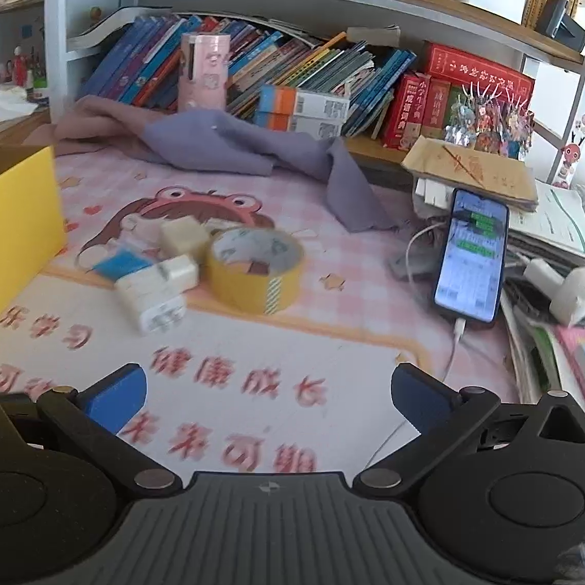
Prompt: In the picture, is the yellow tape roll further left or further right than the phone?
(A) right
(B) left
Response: (B)

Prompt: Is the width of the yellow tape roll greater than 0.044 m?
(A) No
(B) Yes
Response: (B)

